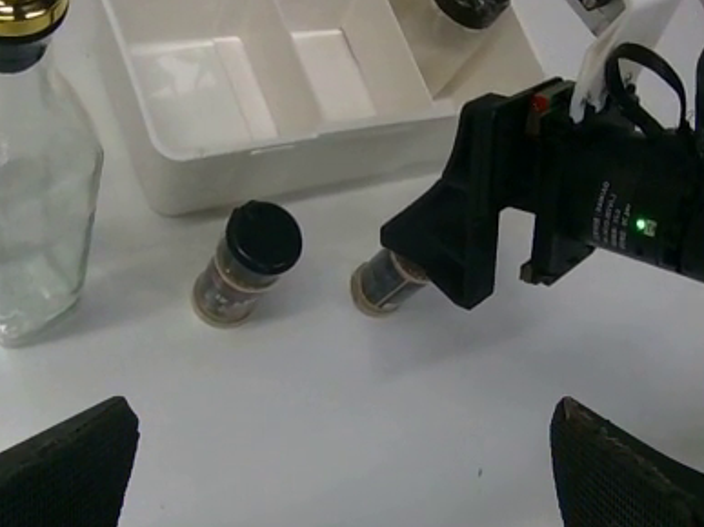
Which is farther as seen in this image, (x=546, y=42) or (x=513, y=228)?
(x=546, y=42)

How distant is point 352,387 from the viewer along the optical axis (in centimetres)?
47.3

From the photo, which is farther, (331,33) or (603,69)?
(331,33)

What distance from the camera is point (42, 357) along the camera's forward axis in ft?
1.335

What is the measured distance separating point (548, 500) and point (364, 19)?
379 millimetres

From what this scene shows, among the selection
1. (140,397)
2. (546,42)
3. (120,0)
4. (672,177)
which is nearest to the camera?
(672,177)

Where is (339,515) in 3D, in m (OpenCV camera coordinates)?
(-0.008, 0.158, 0.438)

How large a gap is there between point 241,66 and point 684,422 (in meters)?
0.451

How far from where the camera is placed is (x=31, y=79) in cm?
22.4

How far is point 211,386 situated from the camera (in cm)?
43.8

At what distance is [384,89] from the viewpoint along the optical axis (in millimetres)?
546

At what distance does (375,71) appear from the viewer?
553 millimetres

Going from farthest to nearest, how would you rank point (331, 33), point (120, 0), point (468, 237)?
1. point (331, 33)
2. point (120, 0)
3. point (468, 237)

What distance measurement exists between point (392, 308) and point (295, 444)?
4.55 inches

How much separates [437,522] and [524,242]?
0.779 ft

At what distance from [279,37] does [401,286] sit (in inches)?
7.24

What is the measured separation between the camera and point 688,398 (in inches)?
23.12

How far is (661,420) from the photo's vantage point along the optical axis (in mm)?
567

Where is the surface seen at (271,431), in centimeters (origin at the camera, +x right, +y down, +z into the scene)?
(-5.0, 10.5, 44.2)

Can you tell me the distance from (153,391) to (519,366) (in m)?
0.268

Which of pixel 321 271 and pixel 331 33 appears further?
pixel 331 33

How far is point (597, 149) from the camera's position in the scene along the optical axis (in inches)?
12.10

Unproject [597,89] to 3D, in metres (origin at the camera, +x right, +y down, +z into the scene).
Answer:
(0.105, -0.074, 0.308)
